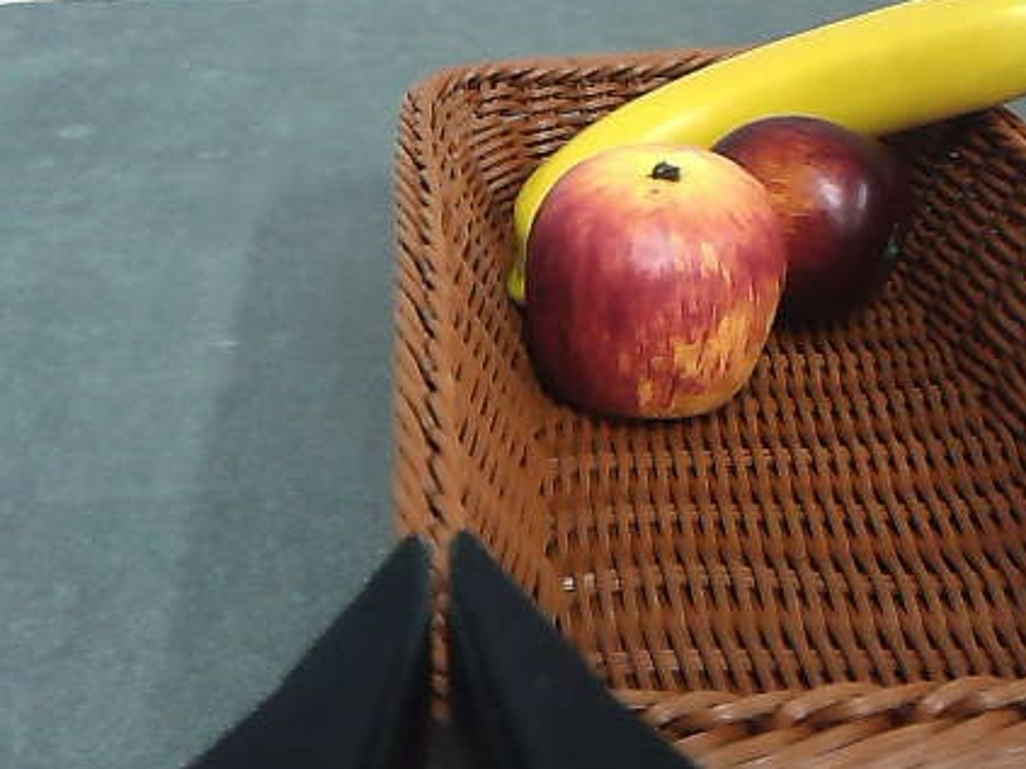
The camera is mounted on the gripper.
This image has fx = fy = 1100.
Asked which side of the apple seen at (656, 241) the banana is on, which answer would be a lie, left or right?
left
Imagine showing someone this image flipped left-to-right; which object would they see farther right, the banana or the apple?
the apple
